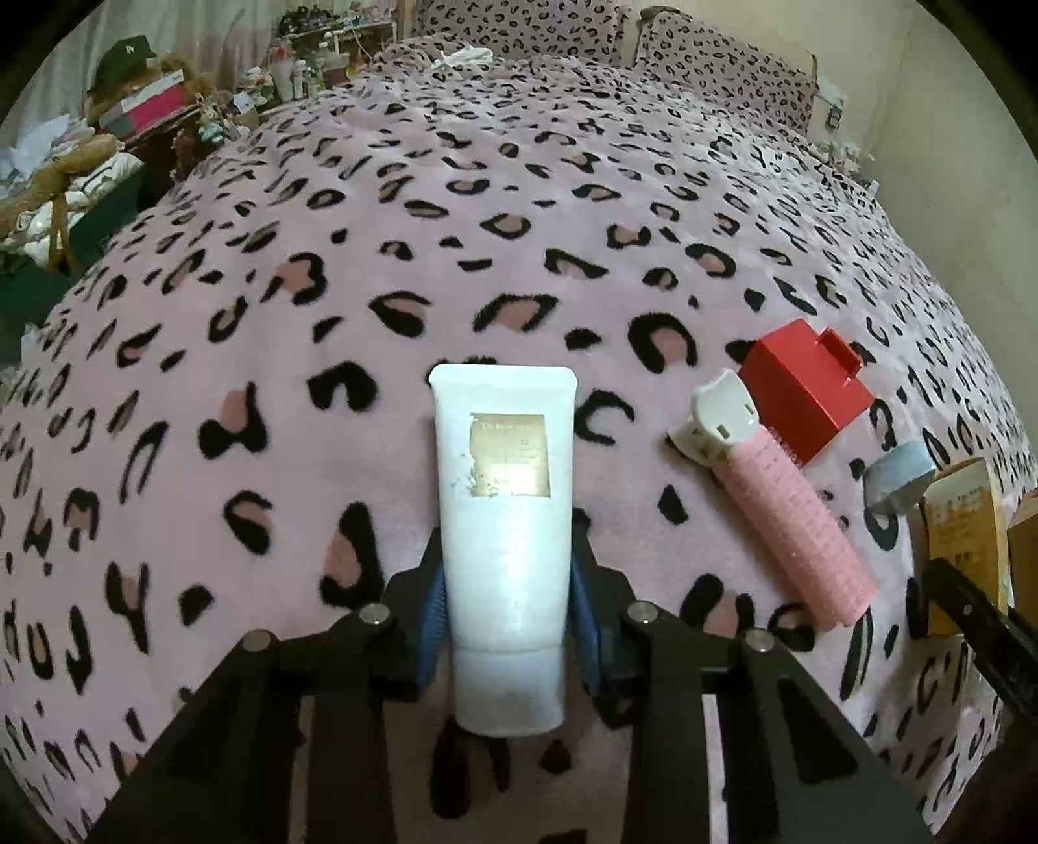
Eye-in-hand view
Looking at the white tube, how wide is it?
3.1cm

